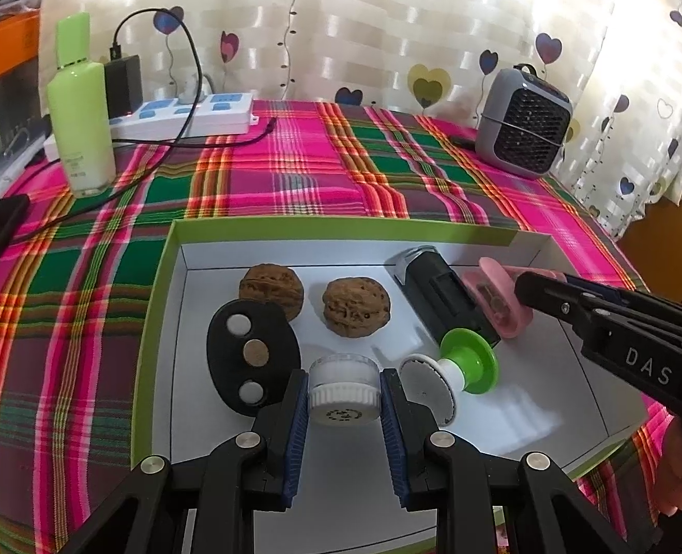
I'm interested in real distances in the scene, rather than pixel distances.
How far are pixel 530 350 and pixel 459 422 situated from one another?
7.2cm

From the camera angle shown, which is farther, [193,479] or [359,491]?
[359,491]

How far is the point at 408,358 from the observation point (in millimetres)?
123

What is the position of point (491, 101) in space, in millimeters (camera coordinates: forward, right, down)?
(298, 173, -206)

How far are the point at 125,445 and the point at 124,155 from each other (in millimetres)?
269

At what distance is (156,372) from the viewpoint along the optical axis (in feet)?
0.332

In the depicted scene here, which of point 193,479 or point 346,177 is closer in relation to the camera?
point 193,479

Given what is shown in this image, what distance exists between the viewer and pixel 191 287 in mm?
153

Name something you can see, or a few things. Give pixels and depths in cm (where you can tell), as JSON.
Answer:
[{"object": "white power strip", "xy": [223, 122], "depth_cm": 27.3}, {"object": "light green bottle", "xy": [80, 117]}, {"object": "green-and-white suction-type knob", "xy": [468, 365], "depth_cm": 12.2}, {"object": "small white jar", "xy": [342, 386], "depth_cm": 10.2}, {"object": "pink-and-green plaid cloth", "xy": [292, 174], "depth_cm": 24.2}, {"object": "small grey fan heater", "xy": [525, 122], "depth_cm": 29.5}]

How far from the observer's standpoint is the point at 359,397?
0.101 meters

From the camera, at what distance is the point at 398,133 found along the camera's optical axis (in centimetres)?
35.4

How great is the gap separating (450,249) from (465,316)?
0.054 meters

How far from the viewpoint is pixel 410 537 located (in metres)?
0.091

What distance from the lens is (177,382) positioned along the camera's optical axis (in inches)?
4.68

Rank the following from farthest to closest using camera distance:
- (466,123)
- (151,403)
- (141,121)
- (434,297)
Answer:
(466,123) → (141,121) → (434,297) → (151,403)

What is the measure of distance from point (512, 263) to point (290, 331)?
0.559 ft

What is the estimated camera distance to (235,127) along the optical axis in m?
0.280

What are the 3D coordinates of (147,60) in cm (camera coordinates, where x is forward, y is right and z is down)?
(31.4, -27.5, -31.6)
